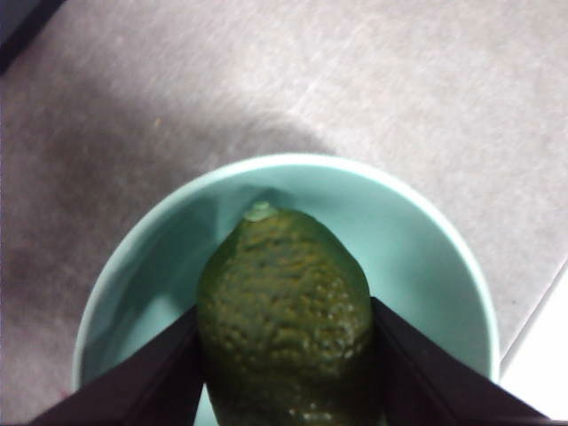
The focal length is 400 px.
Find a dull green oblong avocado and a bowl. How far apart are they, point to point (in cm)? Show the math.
Dull green oblong avocado: at (285, 321), depth: about 8.4 cm
Bowl: at (421, 268), depth: about 13.9 cm
Offset in the image plane: about 4.6 cm
Depth offset = 13.9 - 8.4 = 5.5 cm
Straight-line distance = sqrt(offset in the image plane^2 + depth offset^2) = sqrt(4.6^2 + 5.5^2) = 7.2 cm
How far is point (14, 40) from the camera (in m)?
0.154
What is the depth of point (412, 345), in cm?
9.1
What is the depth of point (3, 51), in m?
0.152
